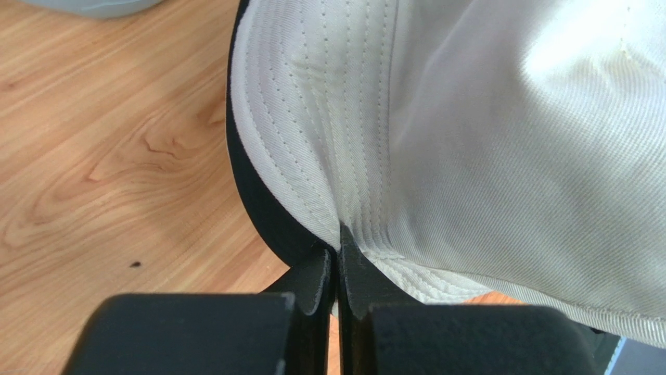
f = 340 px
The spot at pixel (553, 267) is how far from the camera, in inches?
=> The depth is 4.5 in.
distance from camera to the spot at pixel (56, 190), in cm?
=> Close to 20.9 cm.
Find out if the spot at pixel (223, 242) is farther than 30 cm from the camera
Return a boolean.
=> false
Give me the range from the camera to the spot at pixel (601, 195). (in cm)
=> The spot at pixel (601, 195) sits about 10.1 cm away.
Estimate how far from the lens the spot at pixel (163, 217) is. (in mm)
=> Maybe 233 mm.
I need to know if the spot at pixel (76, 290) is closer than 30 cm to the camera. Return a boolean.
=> true
